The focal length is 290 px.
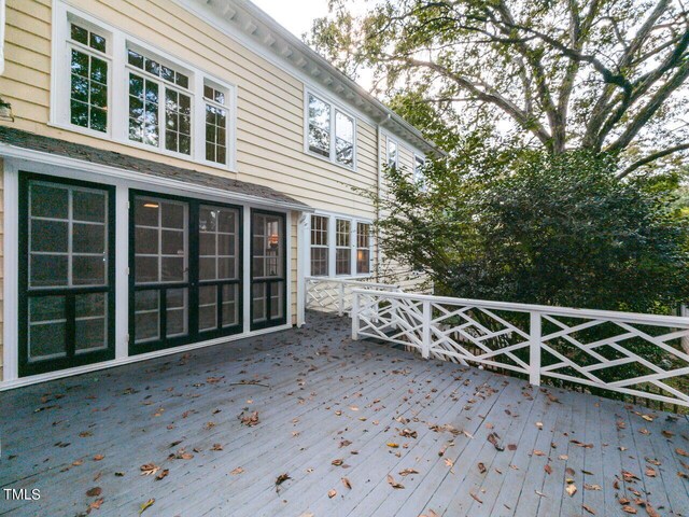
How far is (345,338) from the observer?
5.54 metres

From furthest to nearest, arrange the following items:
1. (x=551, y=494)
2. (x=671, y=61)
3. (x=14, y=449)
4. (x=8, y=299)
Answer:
(x=671, y=61)
(x=8, y=299)
(x=14, y=449)
(x=551, y=494)

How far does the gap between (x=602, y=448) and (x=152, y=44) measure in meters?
7.29

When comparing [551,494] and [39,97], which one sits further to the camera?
[39,97]

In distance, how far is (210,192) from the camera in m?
4.51

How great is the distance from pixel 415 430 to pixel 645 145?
10.7 metres

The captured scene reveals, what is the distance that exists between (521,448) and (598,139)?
24.1 ft

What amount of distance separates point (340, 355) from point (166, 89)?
513cm

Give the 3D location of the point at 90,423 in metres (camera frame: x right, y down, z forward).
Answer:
(-2.32, 1.51, 2.66)

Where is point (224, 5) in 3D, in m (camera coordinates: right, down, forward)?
(-2.13, -4.47, 5.16)

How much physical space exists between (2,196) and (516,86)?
1064 cm

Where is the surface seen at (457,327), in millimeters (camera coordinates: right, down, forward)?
(1683, 1039, 4359)

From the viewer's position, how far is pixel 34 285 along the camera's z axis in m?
3.41

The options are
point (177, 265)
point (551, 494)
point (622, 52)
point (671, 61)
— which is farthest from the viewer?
point (622, 52)

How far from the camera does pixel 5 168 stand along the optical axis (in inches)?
125

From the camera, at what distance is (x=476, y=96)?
25.5ft

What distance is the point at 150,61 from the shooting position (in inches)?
179

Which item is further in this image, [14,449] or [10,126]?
[10,126]

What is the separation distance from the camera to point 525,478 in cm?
206

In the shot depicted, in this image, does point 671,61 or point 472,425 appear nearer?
point 472,425

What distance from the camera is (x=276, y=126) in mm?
6352

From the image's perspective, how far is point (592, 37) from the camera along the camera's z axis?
618cm

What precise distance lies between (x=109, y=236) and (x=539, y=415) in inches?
218
